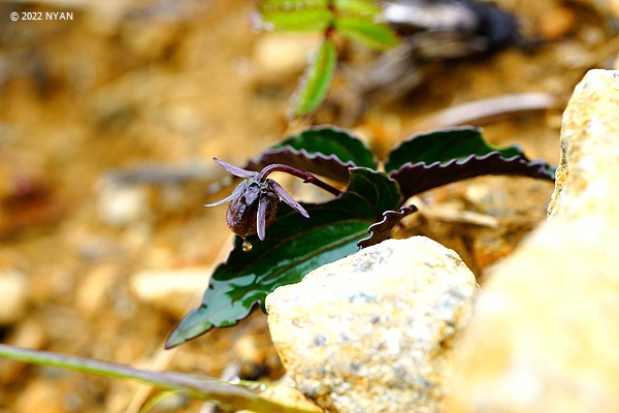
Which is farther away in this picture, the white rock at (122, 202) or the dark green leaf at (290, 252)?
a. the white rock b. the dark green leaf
a
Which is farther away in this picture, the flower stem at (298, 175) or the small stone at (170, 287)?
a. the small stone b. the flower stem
a
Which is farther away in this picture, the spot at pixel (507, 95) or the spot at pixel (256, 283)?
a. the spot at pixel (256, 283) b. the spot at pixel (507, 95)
b
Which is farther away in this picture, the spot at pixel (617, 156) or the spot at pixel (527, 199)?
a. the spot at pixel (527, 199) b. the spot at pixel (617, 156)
a
